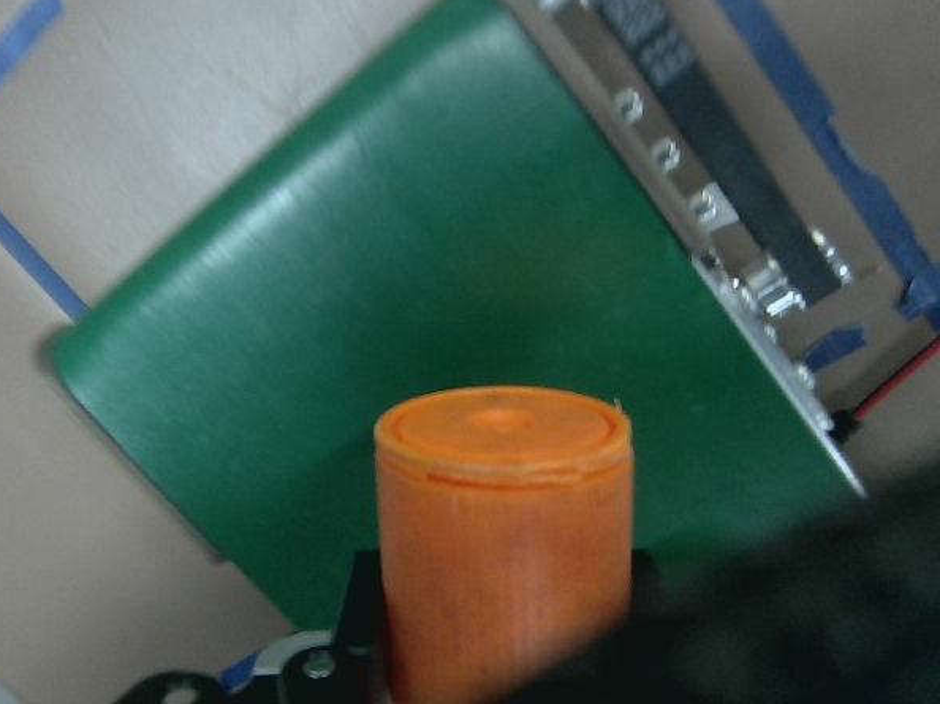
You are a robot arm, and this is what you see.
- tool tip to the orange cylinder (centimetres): 5.4
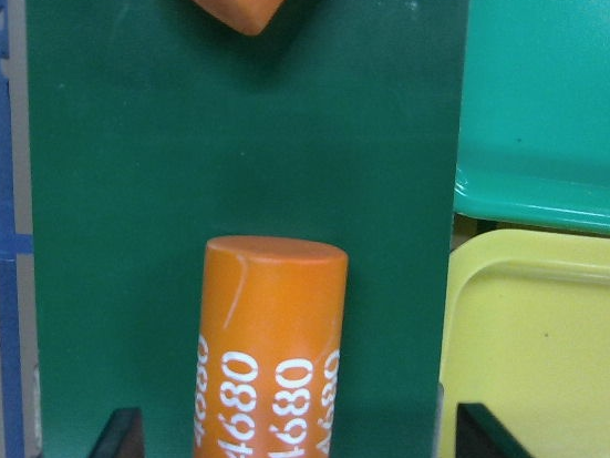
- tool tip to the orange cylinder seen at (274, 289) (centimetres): 4.7
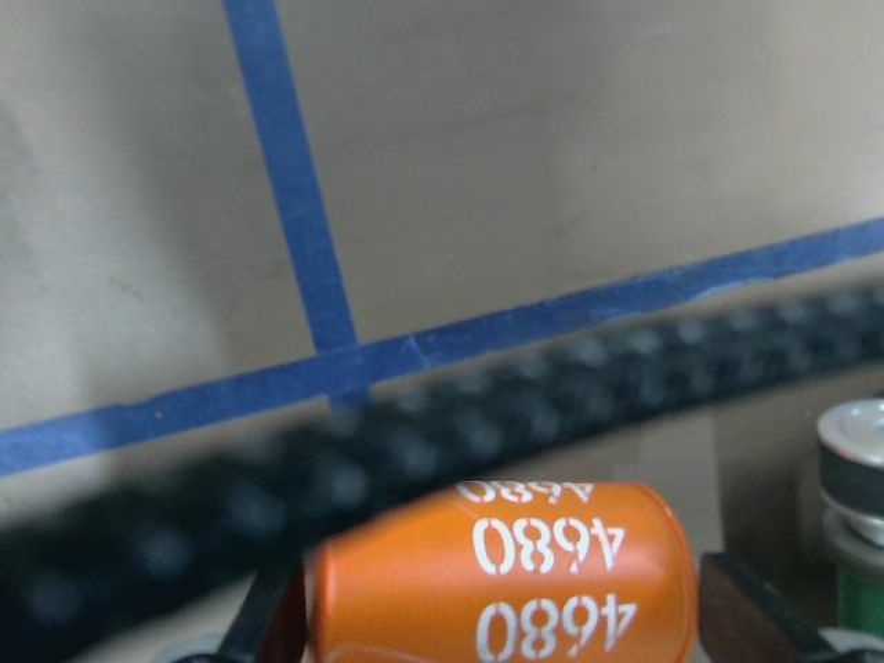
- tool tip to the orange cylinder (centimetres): 3.9
